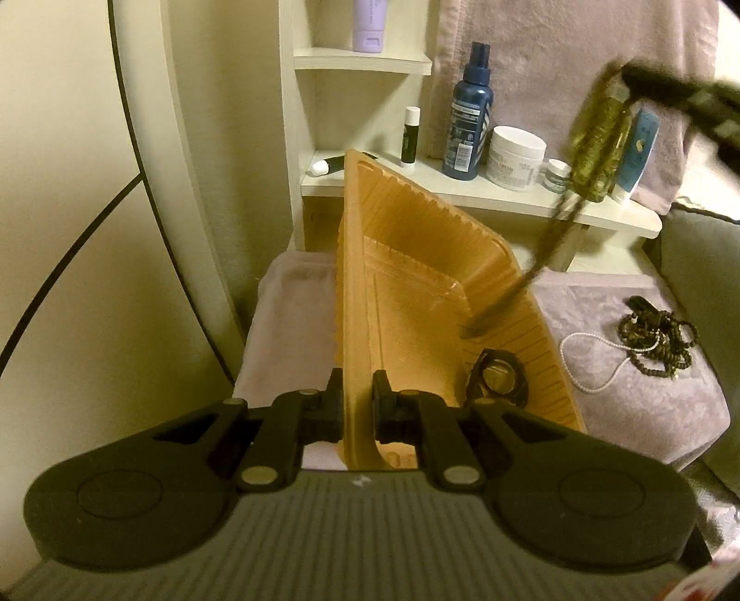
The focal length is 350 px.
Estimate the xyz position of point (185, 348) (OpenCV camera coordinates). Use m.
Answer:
(-0.303, 0.092, 0.524)

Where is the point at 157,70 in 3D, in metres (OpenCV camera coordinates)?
(-0.230, -0.251, 0.270)

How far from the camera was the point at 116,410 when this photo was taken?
332 millimetres

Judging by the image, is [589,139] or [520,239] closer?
[589,139]

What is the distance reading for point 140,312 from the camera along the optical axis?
0.387 metres

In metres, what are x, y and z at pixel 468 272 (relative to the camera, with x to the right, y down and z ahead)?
(0.114, -0.024, 0.357)

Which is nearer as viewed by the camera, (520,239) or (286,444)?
(286,444)

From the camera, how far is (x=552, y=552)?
3.6cm

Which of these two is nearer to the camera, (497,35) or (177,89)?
(497,35)

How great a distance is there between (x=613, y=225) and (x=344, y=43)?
37.8 centimetres

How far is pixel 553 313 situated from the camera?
1.152 feet

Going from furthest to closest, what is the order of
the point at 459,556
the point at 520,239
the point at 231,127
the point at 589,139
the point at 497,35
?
the point at 520,239 → the point at 231,127 → the point at 589,139 → the point at 497,35 → the point at 459,556

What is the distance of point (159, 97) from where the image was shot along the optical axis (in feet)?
0.963

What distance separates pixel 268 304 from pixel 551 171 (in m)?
0.359

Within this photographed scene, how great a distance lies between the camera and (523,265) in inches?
16.31

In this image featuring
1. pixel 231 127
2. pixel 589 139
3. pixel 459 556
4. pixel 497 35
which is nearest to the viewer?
pixel 459 556

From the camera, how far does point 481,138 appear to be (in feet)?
1.033

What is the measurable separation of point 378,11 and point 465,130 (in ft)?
0.489

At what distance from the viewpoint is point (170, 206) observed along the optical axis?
0.402 metres

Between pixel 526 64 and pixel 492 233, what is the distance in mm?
203

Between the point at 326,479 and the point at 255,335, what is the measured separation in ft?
0.903

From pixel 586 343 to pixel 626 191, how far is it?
0.225 meters

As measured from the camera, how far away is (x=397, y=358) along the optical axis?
0.823ft
